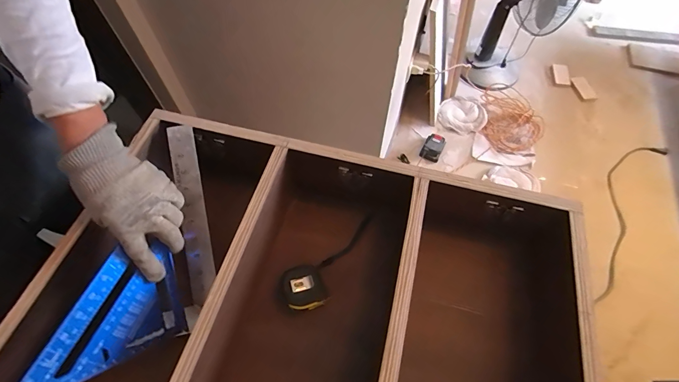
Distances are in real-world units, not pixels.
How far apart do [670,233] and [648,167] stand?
25.4cm

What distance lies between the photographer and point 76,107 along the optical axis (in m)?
0.368

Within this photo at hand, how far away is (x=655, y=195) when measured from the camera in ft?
4.004

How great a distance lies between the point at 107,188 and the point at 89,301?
0.129 meters

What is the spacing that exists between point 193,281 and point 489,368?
16.99 inches

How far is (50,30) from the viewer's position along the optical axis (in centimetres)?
34.1

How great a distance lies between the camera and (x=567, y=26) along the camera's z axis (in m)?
1.682

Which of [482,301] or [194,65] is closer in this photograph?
[482,301]

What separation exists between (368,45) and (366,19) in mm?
53

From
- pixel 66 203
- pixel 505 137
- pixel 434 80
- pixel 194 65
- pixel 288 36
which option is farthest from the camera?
pixel 505 137

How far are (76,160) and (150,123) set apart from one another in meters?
0.165

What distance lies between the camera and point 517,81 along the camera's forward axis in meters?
1.485

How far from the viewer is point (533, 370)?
44.0cm

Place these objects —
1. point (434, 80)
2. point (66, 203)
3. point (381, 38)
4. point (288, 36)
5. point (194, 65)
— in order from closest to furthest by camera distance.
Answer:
1. point (66, 203)
2. point (381, 38)
3. point (288, 36)
4. point (194, 65)
5. point (434, 80)

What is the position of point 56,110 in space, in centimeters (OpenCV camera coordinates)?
(-29.9, -8.5, 35.9)

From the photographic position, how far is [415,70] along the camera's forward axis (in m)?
1.171

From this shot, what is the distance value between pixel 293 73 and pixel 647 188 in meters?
1.325

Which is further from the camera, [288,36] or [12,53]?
[288,36]

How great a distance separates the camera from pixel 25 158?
0.437 m

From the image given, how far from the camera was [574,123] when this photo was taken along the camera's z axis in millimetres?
1403

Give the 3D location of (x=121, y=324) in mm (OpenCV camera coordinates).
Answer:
(-258, 158, 402)

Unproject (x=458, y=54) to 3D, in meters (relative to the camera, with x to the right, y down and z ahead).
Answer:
(0.469, -0.539, 1.340)
